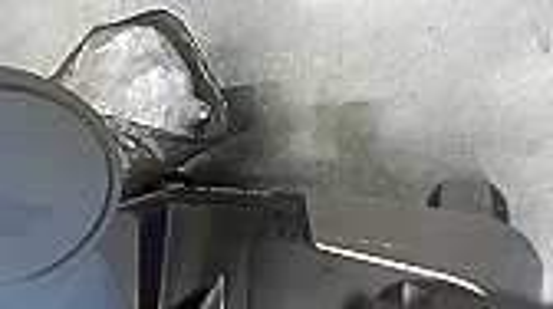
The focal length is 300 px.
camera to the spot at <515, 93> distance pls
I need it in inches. 15.2
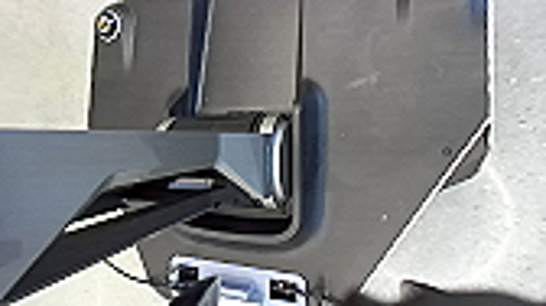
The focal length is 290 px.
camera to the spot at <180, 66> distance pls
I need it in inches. 19.3
